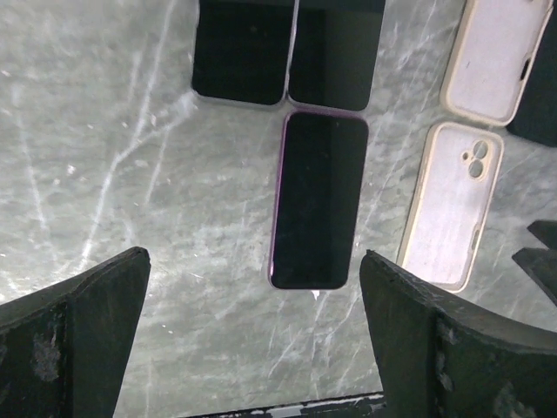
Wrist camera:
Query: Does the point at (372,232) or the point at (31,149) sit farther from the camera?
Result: the point at (372,232)
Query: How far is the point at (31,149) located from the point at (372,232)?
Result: about 27.2 cm
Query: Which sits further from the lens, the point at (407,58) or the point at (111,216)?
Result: the point at (407,58)
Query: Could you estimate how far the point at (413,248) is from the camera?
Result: about 34.6 cm
